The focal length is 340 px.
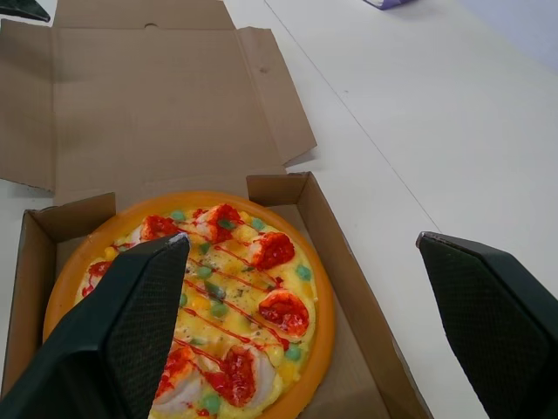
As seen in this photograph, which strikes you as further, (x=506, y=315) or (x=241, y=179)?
(x=241, y=179)

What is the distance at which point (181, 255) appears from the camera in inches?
3.69

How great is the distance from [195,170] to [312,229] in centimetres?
10.7

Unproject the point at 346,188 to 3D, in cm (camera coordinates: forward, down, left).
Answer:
(32.0, -2.0, -6.2)

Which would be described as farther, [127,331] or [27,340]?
[27,340]

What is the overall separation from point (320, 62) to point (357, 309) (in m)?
0.341

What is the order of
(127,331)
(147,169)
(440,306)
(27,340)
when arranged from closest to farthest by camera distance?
(127,331) → (440,306) → (27,340) → (147,169)

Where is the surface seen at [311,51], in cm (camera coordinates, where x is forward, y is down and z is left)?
(46.2, -21.4, -4.2)

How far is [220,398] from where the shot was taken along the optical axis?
0.591ft

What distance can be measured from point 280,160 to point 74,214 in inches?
6.44

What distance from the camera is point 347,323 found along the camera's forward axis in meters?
0.242

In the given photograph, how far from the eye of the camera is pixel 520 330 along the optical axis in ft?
0.201

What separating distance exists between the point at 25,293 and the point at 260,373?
138 millimetres

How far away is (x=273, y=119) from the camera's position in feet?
1.069

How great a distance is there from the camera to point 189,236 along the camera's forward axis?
231 mm

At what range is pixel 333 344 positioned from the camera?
8.65 inches

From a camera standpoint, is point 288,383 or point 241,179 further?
point 241,179

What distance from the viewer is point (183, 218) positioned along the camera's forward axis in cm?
24.1

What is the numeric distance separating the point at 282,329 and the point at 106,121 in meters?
0.225

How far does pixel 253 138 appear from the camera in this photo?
309 mm

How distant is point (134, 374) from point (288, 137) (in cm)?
27.4

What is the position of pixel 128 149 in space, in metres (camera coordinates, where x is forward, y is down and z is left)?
(0.278, -0.049, 0.125)

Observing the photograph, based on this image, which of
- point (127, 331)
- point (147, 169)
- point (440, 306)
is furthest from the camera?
point (147, 169)
